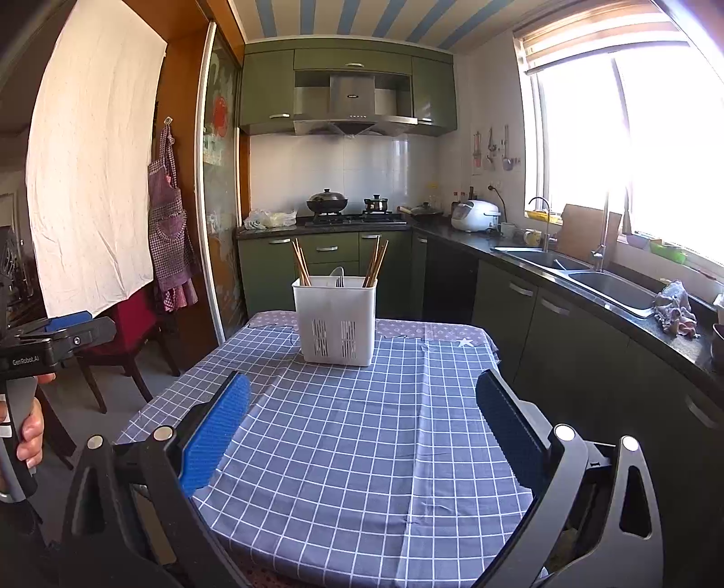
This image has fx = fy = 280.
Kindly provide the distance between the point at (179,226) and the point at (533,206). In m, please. 2.01
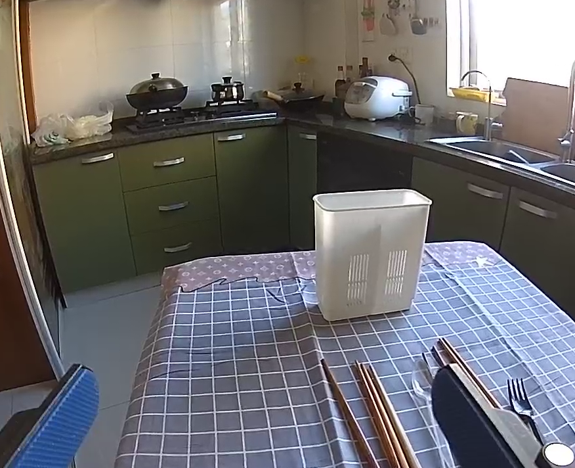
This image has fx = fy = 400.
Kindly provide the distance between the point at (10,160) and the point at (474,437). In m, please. 1.57
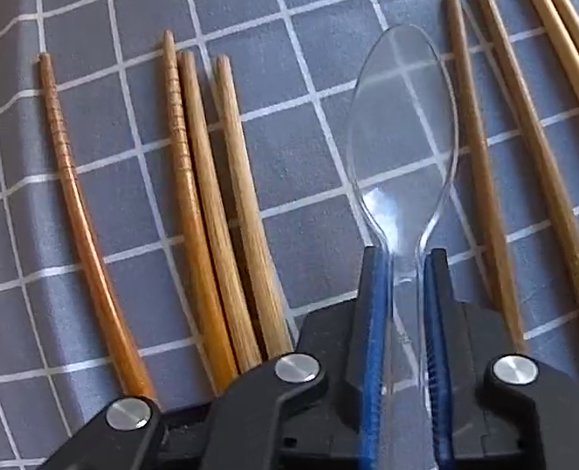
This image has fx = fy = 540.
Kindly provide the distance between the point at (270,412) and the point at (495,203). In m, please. 0.09
